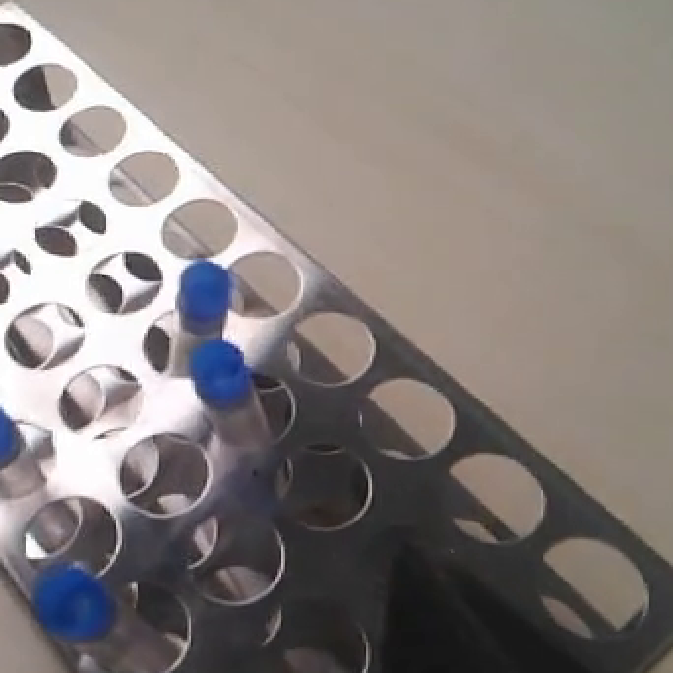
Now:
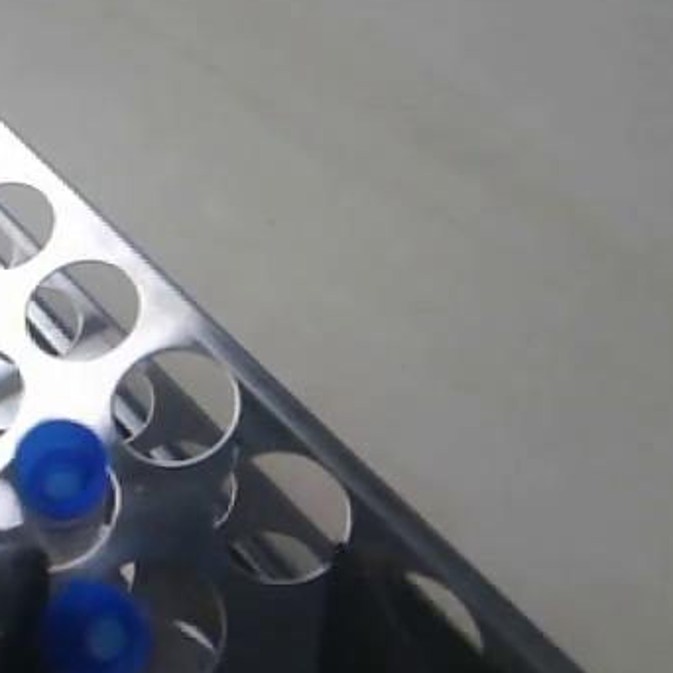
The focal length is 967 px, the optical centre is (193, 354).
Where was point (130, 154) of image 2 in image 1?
[216, 147]
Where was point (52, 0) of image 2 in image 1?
[153, 31]
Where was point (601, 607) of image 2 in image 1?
[563, 465]
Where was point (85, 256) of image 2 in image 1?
[200, 198]
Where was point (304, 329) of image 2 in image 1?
[348, 274]
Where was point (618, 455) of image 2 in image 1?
[583, 363]
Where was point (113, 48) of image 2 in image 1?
[202, 67]
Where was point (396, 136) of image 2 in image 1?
[423, 133]
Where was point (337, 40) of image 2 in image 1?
[378, 60]
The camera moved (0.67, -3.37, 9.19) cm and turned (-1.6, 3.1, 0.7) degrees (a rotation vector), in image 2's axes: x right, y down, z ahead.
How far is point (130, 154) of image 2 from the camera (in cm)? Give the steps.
Match in image 1: (216, 147)
Lens distortion: small
Corrected for the turn = (216, 147) rotated by (1.6, -3.1, -0.7) degrees = (161, 119)
Parallax in y = 119 - 154 = -35 px
Pixels from centre = 119 - 354 = -235 px
Depth = (focal length * move down - pixels from centre * move ahead) / parallax = (967 * (-3.37) - (-235) * 9.19) / (-35) = (-3258.79 - (-2159.65)) / (-35) = -1099.14 / (-35) = 31.4 cm
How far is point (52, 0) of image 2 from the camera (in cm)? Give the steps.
Match in image 1: (153, 31)
Lens distortion: small
Corrected for the turn = (153, 31) rotated by (1.6, -3.1, -0.7) degrees = (96, 0)
Parallax in x = 96 - 52 = 44 px
Pixels from centre = 96 - 193 = -97 px
Depth = (focal length * move right - pixels from centre * move ahead) / parallax = (967 * 0.67 - (-97) * 9.19) / 44 = (647.89 - (-891.43)) / 44 = 1539.32 / 44 = 35.0 cm
